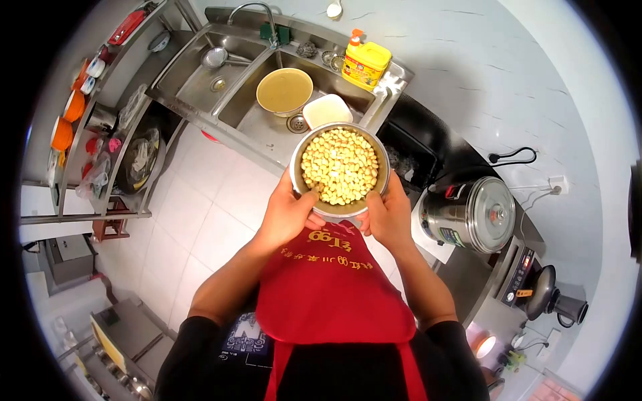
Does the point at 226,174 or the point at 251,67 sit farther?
the point at 226,174

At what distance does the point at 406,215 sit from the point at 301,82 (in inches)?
28.36

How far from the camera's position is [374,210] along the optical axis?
0.312 metres

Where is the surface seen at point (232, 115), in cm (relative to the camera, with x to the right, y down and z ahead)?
(-43.3, -41.7, 74.5)

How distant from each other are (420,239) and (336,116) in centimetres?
90.5

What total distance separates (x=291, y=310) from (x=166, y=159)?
1720mm

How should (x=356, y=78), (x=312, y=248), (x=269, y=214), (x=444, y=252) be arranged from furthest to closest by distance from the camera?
1. (x=444, y=252)
2. (x=356, y=78)
3. (x=312, y=248)
4. (x=269, y=214)

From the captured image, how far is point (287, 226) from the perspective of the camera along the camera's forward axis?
301mm

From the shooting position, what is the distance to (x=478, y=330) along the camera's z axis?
2.542 ft

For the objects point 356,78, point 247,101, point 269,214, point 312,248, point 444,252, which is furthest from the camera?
point 444,252

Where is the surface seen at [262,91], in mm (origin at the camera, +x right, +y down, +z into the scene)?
(-297, -512, 731)

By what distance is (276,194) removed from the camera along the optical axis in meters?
0.313

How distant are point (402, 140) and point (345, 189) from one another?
91.3cm

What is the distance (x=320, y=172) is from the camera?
0.353 meters

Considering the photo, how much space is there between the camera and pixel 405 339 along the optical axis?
205mm

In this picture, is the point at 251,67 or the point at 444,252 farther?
the point at 444,252

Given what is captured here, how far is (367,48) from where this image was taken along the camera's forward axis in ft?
1.622

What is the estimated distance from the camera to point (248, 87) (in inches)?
28.20

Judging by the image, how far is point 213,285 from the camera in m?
0.290

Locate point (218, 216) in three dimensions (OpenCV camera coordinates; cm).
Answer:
(-88.4, 4.2, 142.0)

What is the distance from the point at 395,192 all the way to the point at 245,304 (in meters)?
0.308

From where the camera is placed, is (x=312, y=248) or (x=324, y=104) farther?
(x=324, y=104)

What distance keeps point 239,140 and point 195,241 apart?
1.182 meters
